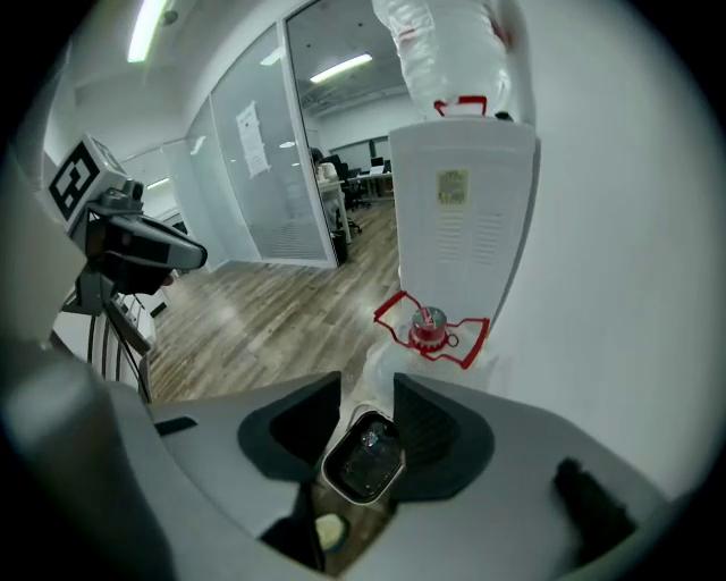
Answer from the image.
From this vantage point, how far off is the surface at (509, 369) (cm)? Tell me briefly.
The surface at (509, 369) sits about 27.3 centimeters away.

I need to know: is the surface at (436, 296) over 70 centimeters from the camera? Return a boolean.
False

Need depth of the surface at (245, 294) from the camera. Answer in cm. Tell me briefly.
About 152.8 centimeters.

